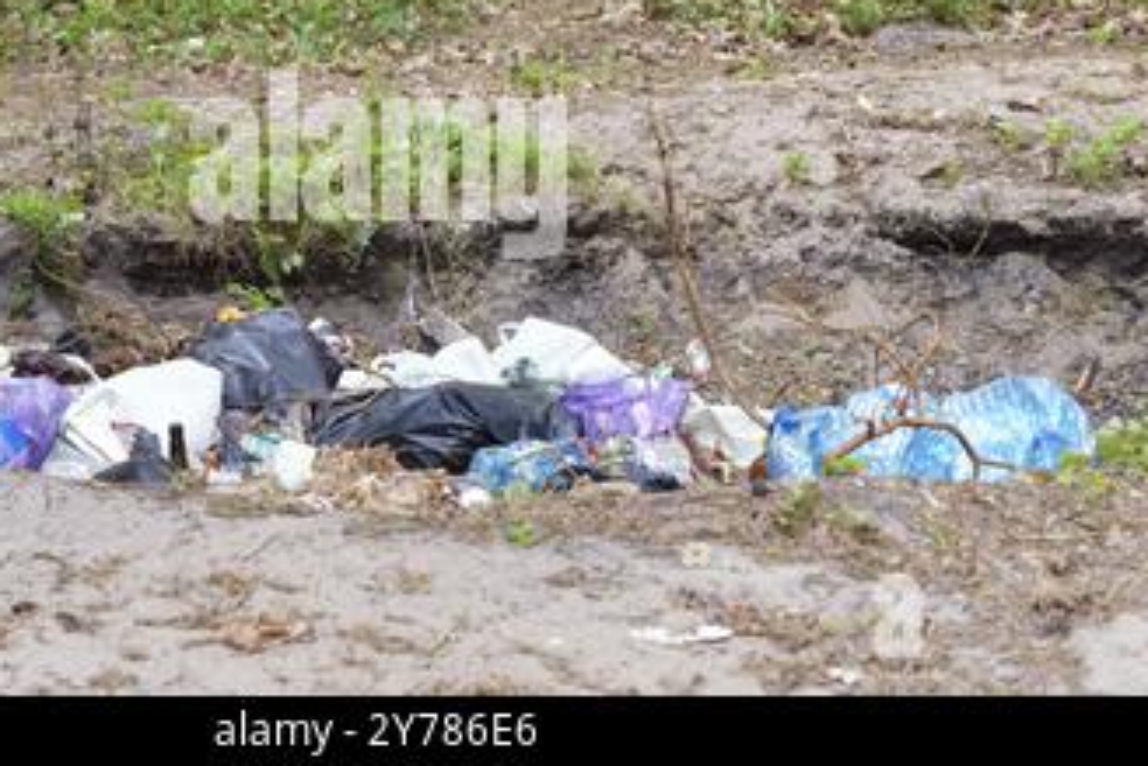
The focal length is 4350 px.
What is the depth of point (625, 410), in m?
11.484
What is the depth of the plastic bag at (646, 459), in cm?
1089.1
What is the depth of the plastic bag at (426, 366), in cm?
1221.9
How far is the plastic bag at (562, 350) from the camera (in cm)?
1234.4
